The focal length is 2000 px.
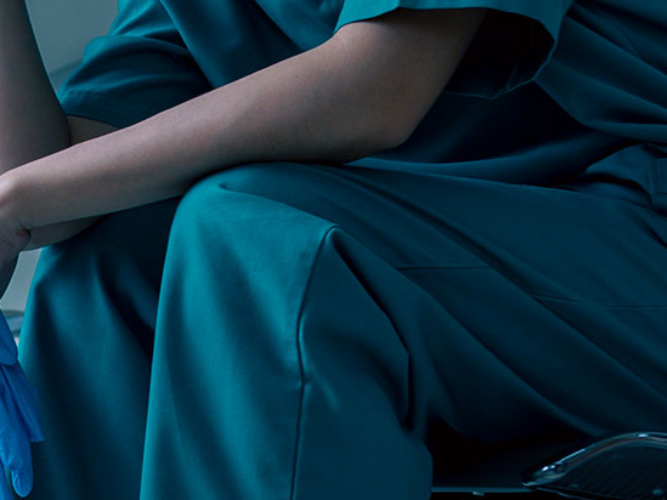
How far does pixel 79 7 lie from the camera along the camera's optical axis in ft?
12.4

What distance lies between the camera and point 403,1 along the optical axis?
3.62 feet

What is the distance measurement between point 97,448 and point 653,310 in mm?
310

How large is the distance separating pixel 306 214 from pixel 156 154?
0.47ft

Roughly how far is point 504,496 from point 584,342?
405 millimetres

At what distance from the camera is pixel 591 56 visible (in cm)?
123

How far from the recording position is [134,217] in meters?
1.15

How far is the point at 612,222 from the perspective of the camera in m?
1.13

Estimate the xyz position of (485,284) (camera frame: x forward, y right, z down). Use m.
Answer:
(1.06, 0.08, 0.02)

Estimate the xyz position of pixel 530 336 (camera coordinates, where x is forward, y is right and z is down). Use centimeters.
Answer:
(108, 10, 4)

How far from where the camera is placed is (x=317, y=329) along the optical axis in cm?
97

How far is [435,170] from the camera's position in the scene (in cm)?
112

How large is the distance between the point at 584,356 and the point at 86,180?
284 mm

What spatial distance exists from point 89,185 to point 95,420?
0.13m

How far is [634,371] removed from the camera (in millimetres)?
1138

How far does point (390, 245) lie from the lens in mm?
1039

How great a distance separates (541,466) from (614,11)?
315mm

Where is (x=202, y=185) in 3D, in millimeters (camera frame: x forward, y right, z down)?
(1047, -68, -34)

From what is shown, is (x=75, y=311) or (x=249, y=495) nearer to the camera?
(x=249, y=495)
